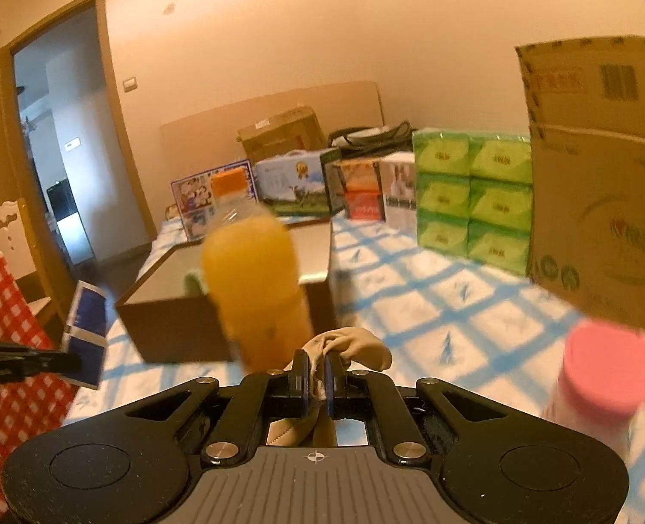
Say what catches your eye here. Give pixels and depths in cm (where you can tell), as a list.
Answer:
- pink-capped bottle [602, 379]
- red-checked cloth [4, 327]
- beige soft cloth [350, 343]: 16.4 cm

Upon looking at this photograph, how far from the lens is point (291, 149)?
1.559 meters

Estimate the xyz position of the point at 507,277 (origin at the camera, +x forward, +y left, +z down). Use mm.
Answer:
(505, -332, 23)

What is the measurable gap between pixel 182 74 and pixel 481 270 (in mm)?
1836

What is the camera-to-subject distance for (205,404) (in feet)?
0.271

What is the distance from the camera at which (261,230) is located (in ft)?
0.845

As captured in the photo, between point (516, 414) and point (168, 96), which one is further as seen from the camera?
point (168, 96)

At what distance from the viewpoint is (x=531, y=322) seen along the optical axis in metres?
0.389

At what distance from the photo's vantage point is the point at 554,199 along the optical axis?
390mm

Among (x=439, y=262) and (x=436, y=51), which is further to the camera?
(x=436, y=51)

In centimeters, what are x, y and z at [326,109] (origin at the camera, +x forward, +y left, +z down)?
(177.8, -3.1, -92.0)

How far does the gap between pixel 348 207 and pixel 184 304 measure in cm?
63.5

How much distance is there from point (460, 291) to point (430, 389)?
1.521ft

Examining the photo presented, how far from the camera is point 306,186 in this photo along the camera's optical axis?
0.993m

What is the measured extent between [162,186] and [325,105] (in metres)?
1.084

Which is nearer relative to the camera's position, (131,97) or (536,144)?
(536,144)

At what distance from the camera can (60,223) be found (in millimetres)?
2480

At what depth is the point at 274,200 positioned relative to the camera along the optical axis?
43.01 inches
